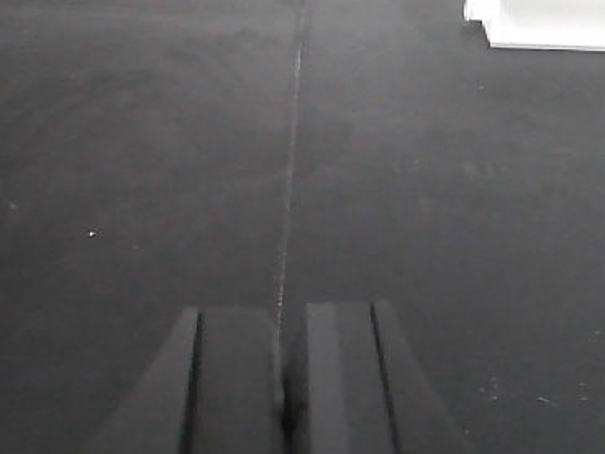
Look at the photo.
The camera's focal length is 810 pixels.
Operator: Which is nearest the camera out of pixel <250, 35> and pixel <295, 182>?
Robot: Pixel <295, 182>
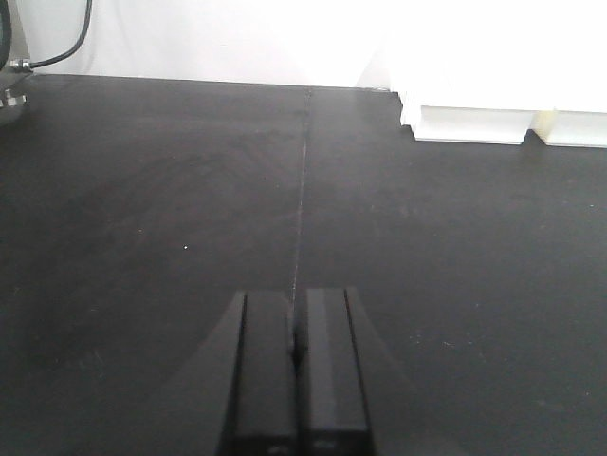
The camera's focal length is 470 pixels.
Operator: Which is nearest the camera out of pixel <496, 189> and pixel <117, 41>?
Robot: Pixel <496, 189>
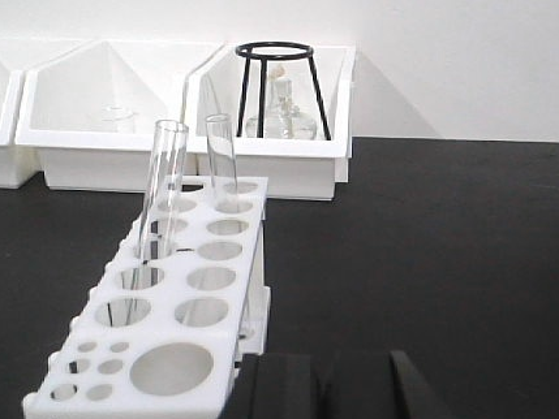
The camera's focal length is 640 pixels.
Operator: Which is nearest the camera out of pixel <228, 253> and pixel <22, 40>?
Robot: Pixel <228, 253>
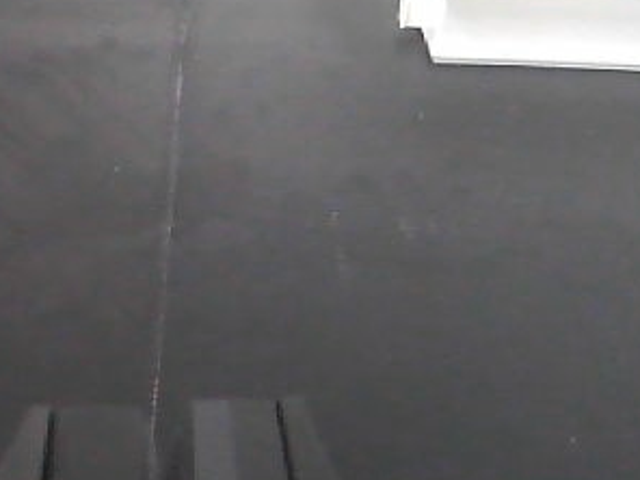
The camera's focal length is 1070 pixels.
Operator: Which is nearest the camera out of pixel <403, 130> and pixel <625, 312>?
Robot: Pixel <625, 312>
